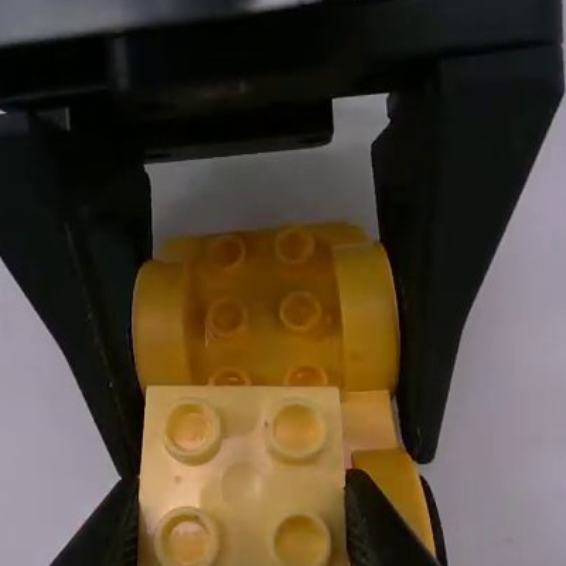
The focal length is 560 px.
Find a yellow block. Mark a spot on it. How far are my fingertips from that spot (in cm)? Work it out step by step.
Where the fingertips would meet: at (240, 508), depth ≈ 9.5 cm
Yellow block: at (242, 556), depth ≈ 8.0 cm
Forward = object depth − fingertip depth = 8.0 − 9.5 = -1.5 cm
Right of the fingertips ≈ 0.0 cm
Down from the fingertips ≈ 0.2 cm
Distance = √(forward² + right² + down²) = √((-1.5)² + 0.0² + 0.2²) = 1.5 cm
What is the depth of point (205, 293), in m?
0.118
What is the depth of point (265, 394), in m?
0.091
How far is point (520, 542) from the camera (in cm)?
12.1
